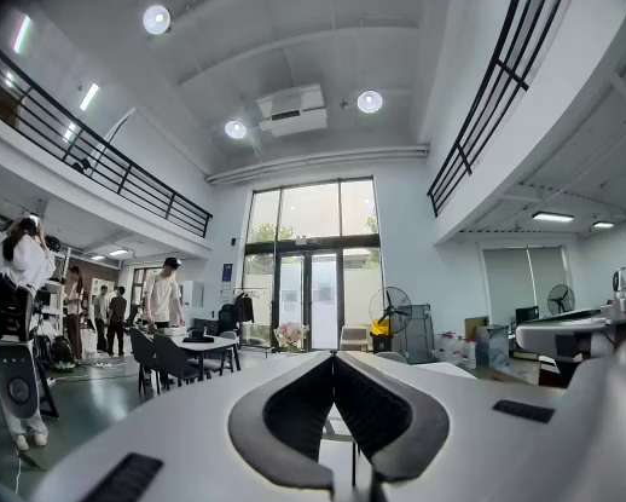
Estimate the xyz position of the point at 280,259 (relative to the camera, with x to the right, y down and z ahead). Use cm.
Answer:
(-81.2, 21.1, 460.3)

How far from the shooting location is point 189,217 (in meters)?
4.340

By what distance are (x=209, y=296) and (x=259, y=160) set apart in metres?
3.938

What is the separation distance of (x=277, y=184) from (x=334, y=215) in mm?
1944

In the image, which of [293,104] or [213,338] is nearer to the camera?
[213,338]

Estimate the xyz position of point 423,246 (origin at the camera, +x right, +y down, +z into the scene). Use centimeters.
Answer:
(241.8, -12.8, 356.1)

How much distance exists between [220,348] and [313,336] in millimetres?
2689

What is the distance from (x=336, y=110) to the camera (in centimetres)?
397.7

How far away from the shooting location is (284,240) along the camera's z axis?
4.681m

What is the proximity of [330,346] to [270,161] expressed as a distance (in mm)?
4825

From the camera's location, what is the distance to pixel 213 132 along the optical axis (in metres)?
4.469

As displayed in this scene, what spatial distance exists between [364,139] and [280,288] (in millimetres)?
4553

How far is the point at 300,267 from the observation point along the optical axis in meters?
4.425

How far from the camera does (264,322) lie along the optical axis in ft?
13.841

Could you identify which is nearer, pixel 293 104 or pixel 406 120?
pixel 293 104

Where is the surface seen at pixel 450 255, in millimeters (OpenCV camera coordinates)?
(2994, 79, 3335)

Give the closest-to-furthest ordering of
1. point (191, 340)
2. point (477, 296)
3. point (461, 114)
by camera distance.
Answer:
point (191, 340) < point (461, 114) < point (477, 296)

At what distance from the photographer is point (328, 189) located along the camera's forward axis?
16.068ft

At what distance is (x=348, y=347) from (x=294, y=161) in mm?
4517

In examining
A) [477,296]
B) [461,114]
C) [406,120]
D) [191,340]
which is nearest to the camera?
[191,340]

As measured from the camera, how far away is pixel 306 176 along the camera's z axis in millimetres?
4771

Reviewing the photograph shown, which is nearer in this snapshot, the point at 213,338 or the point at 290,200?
the point at 213,338

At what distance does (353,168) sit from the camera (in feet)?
14.915
